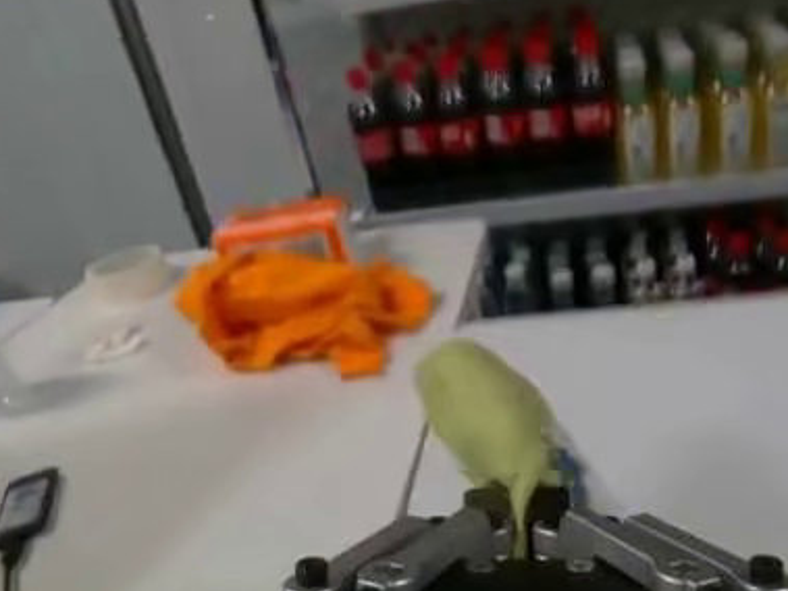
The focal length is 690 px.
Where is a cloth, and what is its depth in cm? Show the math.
Pixel: (277, 304)
Edge pixels: (177, 306), (422, 320)
Span in pixels = √((422 - 177)² + (320 - 306)²) = 245 px
Actual span ≈ 24.2 cm
Distance = focal length · actual span / span in pixels = 690 · 24.2 / 245 = 68.2 cm
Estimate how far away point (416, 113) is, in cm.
107.2
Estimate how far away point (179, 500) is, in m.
0.52
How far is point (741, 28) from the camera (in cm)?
108.1
